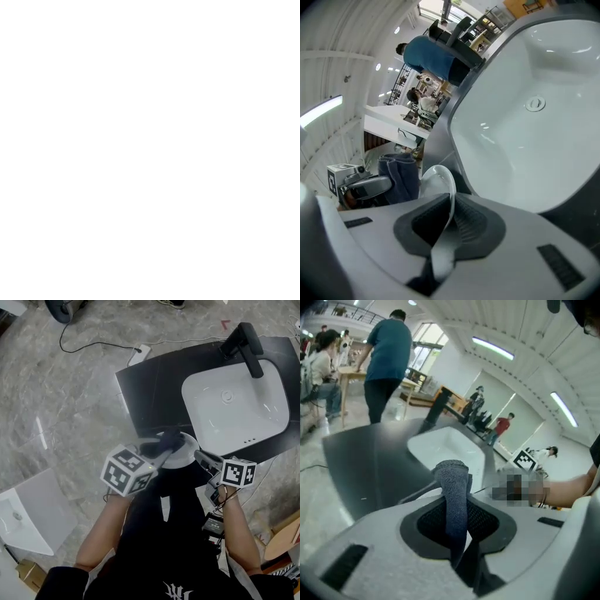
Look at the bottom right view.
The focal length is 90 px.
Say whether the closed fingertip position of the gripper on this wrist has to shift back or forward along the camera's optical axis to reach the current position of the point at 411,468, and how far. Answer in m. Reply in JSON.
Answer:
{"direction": "forward", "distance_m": 0.095}

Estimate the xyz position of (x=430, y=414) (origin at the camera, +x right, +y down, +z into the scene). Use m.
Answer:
(-0.096, -0.167, 0.396)

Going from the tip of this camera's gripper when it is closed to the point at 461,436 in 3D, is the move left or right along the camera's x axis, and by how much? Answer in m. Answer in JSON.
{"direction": "right", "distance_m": 0.065}

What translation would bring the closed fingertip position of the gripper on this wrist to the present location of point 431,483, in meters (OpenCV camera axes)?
(-0.056, 0.027, 0.095)

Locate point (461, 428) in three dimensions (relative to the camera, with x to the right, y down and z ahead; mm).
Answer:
(91, -171, 691)

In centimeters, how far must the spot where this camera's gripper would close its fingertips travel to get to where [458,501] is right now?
3.3

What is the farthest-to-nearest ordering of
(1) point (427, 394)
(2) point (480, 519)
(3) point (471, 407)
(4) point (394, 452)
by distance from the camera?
(1) point (427, 394)
(3) point (471, 407)
(4) point (394, 452)
(2) point (480, 519)

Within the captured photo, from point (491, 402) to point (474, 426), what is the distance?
1.357 m

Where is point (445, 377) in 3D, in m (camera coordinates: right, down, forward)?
(-0.235, -3.522, 3.601)

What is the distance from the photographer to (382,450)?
0.188m

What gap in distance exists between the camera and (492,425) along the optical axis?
12.276 feet

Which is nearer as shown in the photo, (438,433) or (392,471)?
(392,471)

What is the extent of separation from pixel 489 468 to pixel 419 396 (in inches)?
142.48

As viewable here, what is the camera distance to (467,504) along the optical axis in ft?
0.265

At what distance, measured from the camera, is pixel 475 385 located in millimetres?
3484

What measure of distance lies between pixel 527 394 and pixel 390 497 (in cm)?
486.3

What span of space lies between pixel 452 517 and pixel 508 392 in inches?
185.95

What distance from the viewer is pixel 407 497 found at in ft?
0.491

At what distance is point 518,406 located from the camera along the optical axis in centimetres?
307.1

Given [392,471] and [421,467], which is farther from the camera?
[421,467]

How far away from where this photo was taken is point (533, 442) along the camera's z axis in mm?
3207

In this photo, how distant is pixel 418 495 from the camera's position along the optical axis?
164mm

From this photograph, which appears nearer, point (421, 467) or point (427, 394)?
point (421, 467)

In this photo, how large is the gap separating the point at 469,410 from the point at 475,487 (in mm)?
2694

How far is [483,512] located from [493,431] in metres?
3.549

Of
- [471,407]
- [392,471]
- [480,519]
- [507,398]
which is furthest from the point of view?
[507,398]

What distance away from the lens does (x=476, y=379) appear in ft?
11.033
